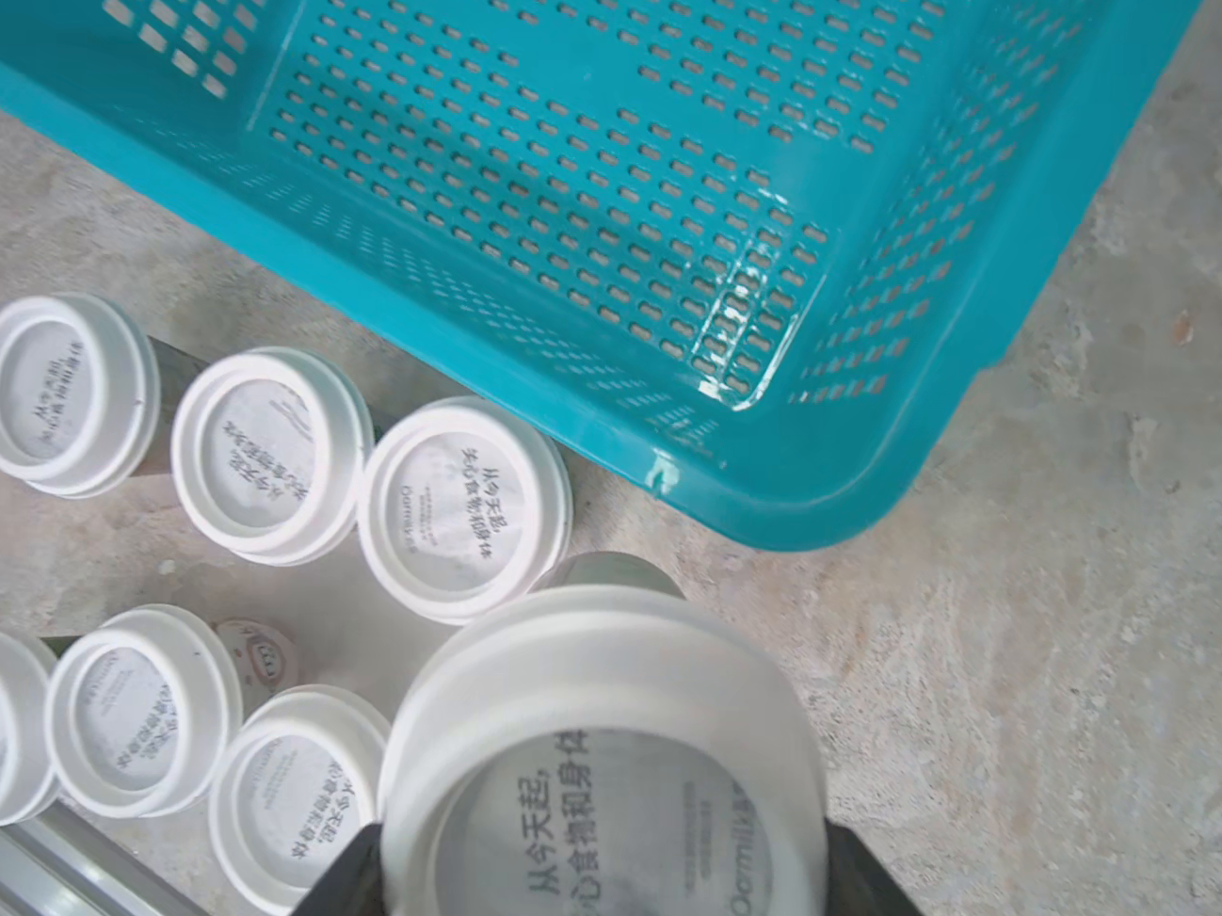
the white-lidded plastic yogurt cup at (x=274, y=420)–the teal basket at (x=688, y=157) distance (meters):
0.192
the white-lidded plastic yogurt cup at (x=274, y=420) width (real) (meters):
0.073
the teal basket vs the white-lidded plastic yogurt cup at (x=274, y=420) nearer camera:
white-lidded plastic yogurt cup
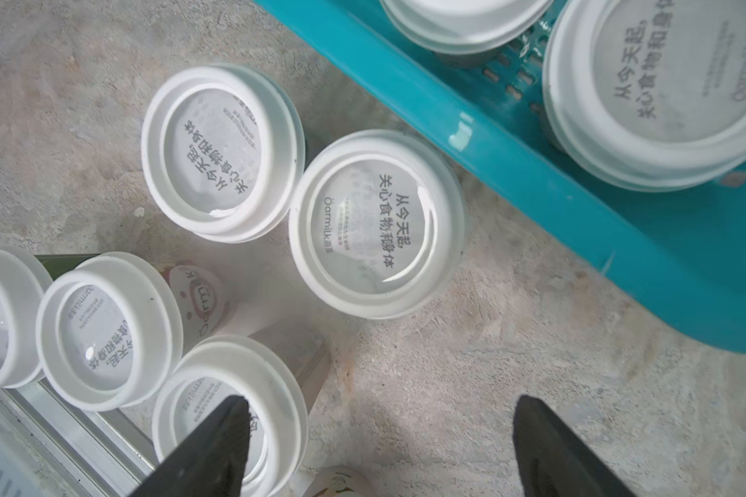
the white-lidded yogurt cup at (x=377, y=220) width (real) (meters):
0.069
